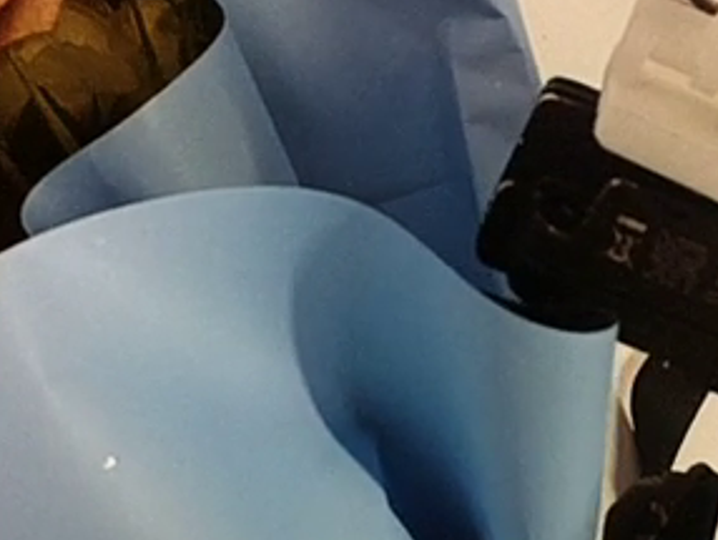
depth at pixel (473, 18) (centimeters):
16.4
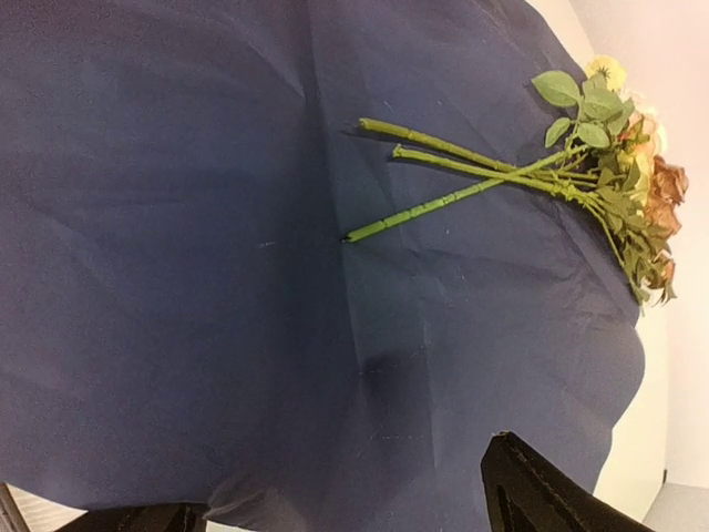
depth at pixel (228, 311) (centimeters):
15.4
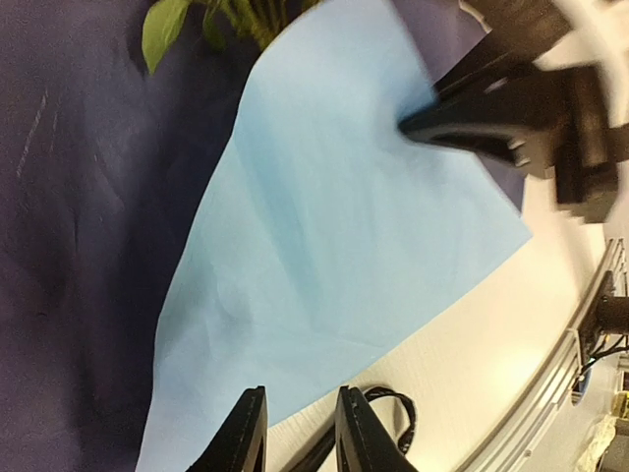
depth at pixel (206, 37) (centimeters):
18.3
